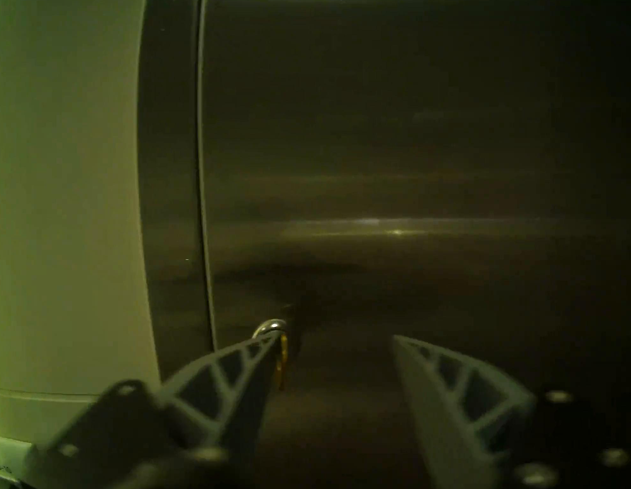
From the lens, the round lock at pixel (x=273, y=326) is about 13 centimeters away.
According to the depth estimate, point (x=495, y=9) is 14 centimeters from the camera.
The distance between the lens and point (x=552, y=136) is 14 centimeters.
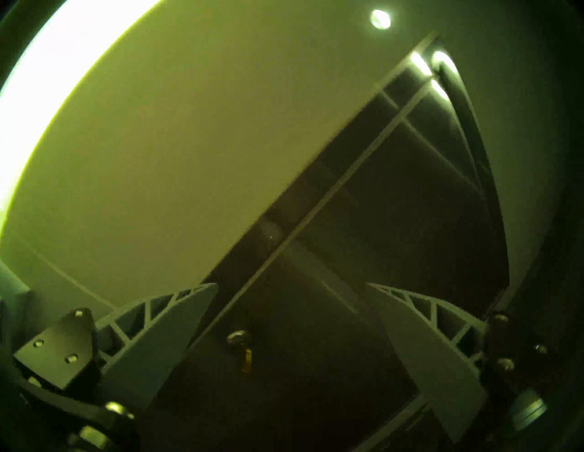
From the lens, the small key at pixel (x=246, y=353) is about 16 centimeters away.
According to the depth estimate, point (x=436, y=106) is 15 centimeters from the camera.
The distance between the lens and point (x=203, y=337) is 15 centimeters.
